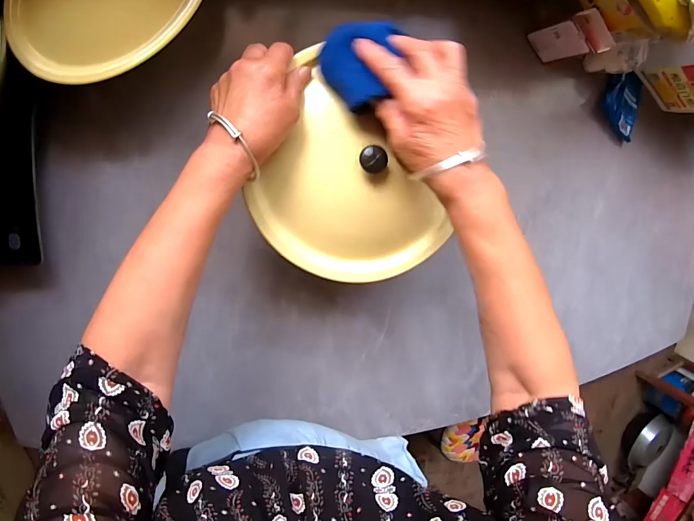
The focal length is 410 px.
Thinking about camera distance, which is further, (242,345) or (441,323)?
(441,323)

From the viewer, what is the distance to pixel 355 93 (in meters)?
0.312

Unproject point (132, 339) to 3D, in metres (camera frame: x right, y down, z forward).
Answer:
(-0.147, 0.056, 0.246)

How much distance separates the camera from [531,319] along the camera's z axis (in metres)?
0.296

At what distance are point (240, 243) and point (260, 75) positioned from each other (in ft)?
0.771

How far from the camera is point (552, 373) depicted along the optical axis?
0.297 meters

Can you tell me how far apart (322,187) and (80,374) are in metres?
0.251

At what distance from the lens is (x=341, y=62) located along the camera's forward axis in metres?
0.314

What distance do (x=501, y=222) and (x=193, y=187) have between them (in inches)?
9.18

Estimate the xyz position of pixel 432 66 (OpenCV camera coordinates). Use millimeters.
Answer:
(68, -151, 287)

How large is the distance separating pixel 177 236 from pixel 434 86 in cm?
21.9

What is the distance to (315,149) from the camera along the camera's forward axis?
0.349 m

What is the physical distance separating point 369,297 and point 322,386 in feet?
0.474

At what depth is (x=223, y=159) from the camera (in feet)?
0.929

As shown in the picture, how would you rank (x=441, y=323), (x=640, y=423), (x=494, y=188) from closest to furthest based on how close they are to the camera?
(x=494, y=188), (x=441, y=323), (x=640, y=423)

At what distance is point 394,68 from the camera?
11.33 inches

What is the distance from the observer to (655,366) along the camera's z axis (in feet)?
6.606

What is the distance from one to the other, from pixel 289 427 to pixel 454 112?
0.388 meters

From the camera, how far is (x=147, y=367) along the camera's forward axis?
0.845 ft

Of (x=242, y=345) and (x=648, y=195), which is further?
(x=648, y=195)

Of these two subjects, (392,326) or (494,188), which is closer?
(494,188)

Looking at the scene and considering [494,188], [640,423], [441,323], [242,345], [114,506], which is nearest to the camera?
[114,506]

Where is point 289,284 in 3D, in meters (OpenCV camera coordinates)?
(-0.072, 0.030, 0.505)
